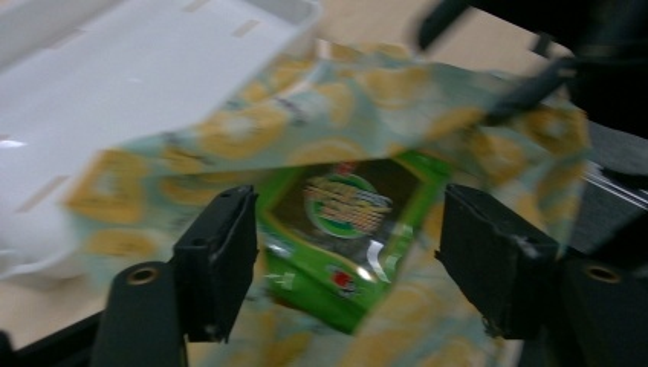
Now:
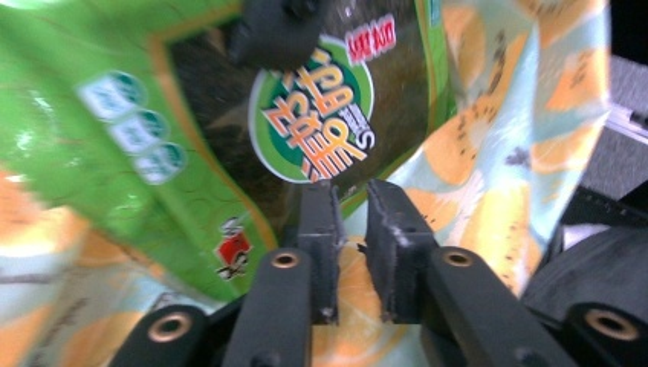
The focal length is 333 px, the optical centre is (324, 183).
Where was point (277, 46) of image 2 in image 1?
moved
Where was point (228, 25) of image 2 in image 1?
moved
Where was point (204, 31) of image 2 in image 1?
moved
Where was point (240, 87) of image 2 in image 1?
moved
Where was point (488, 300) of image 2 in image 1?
on the gripper
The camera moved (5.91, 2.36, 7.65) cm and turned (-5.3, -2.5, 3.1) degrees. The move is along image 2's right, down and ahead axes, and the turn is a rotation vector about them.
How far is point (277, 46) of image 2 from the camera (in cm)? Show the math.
In image 1: it moved, so can't triangulate
Estimated depth ≈ 9.5 cm
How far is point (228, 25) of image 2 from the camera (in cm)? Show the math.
In image 1: it moved, so can't triangulate
Estimated depth ≈ 10.6 cm
